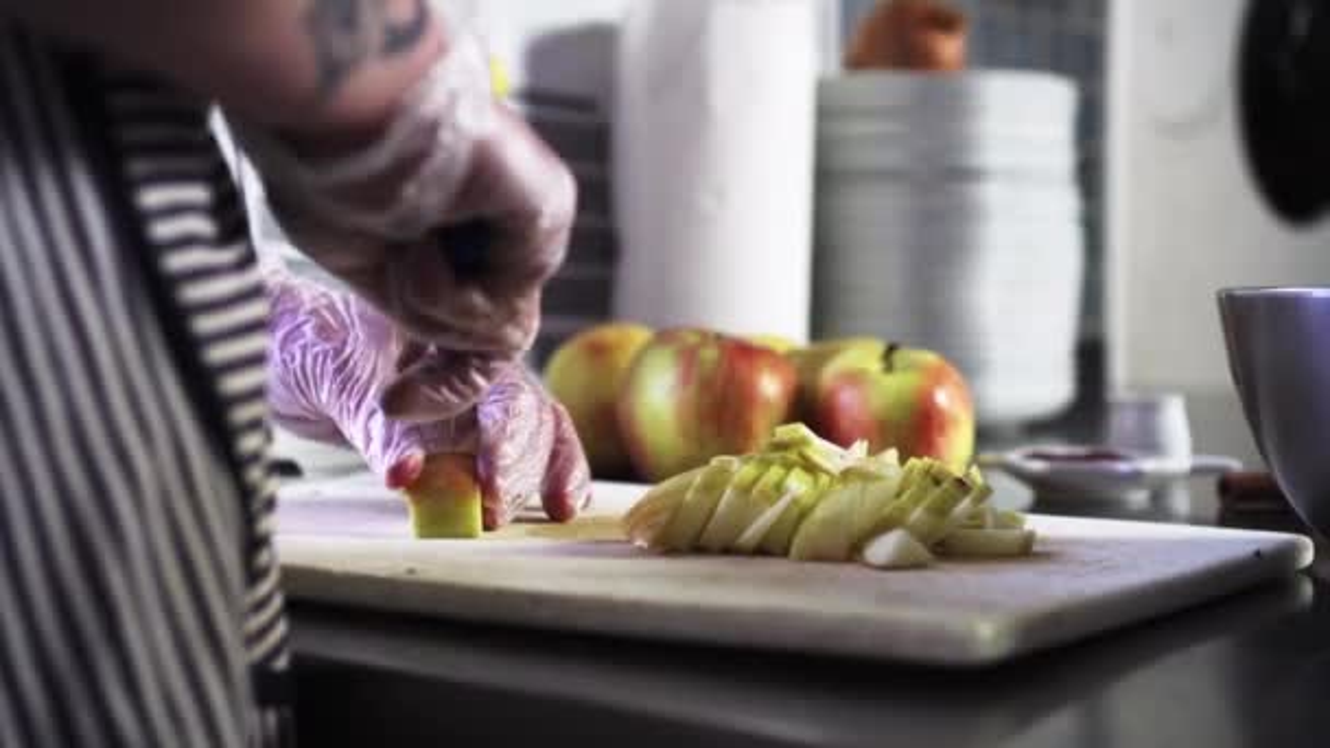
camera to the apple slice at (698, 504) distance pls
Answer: approximately 102.2 cm
